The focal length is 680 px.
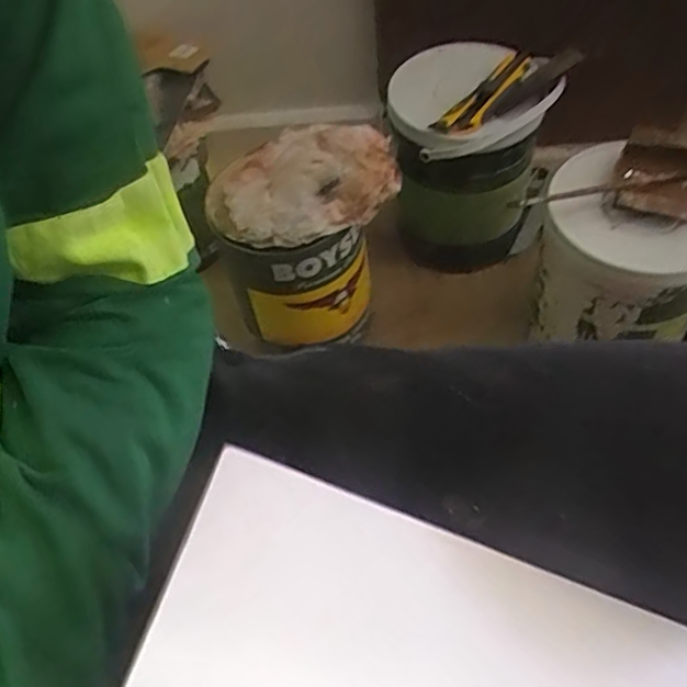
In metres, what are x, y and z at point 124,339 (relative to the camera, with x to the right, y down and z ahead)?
(-0.097, -0.002, 0.302)

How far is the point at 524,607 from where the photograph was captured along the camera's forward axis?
0.920 feet

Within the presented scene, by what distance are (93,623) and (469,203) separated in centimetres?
74.7

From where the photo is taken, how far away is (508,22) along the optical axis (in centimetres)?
80.9

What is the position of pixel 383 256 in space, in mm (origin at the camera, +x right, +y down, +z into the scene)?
(55, -120, 938)

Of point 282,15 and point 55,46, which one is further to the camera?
point 282,15

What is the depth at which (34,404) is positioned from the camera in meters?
0.29

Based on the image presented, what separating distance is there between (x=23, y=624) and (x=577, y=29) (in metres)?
0.78

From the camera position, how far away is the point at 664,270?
568 millimetres

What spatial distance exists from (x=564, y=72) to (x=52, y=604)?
0.70 m

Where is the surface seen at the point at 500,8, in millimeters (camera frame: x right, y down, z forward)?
(188, -401, 814)

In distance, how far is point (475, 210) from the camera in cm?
89.7

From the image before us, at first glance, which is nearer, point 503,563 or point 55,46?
point 55,46

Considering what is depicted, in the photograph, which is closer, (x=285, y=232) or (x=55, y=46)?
(x=55, y=46)

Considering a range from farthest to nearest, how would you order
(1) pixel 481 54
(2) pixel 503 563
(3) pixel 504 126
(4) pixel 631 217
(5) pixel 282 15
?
1. (5) pixel 282 15
2. (1) pixel 481 54
3. (3) pixel 504 126
4. (4) pixel 631 217
5. (2) pixel 503 563

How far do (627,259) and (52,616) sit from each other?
0.51m

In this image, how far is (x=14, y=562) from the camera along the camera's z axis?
26.1 centimetres

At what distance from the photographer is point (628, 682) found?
0.917ft

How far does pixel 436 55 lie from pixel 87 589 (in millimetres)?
700

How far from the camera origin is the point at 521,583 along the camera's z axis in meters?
0.28

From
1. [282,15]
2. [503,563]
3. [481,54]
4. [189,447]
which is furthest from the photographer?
[282,15]

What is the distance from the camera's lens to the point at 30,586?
0.844 ft

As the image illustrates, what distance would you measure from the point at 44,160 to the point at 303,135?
0.45 metres
